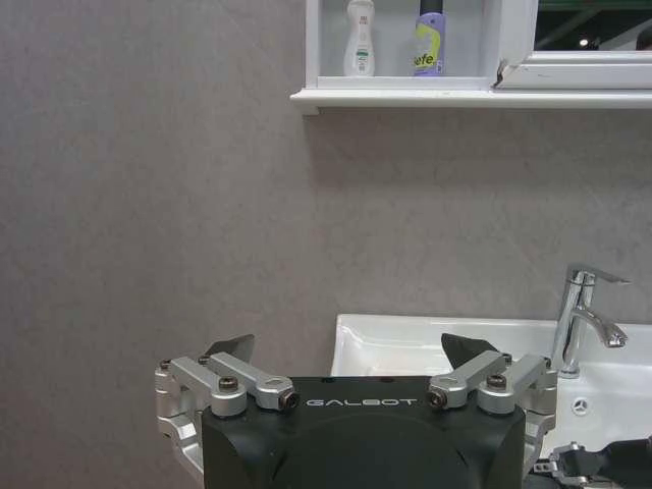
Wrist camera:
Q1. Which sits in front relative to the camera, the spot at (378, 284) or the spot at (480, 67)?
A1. The closer one is the spot at (480, 67).

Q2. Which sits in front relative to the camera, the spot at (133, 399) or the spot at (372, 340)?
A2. The closer one is the spot at (372, 340).

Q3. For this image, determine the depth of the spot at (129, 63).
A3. The depth is 28.2 in.

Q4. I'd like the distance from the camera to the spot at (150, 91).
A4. About 28.4 in from the camera.

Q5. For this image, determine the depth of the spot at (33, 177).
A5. That's 30.3 in.

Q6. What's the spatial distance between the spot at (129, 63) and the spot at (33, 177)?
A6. I'd say 11.7 in.

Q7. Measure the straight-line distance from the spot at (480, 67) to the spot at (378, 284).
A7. I'd say 16.2 in.

